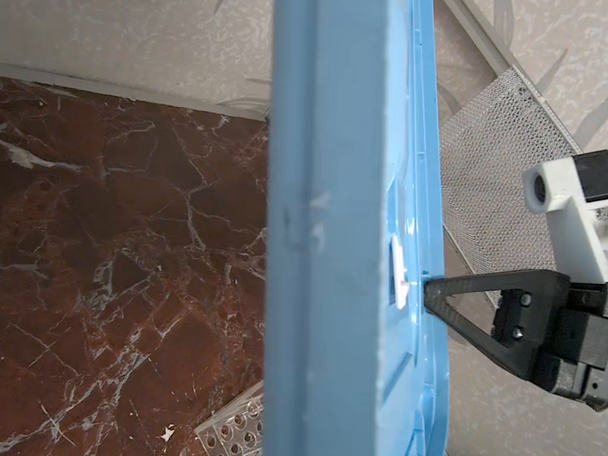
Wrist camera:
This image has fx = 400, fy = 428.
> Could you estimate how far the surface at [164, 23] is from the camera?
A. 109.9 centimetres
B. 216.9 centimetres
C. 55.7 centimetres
C
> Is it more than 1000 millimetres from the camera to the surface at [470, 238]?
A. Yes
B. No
B
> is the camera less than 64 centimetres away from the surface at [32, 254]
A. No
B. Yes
B
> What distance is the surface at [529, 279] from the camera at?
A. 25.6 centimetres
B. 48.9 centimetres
A
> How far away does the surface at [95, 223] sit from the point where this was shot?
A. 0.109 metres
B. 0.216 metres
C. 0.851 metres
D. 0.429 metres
D
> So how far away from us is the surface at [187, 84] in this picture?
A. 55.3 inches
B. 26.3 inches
B
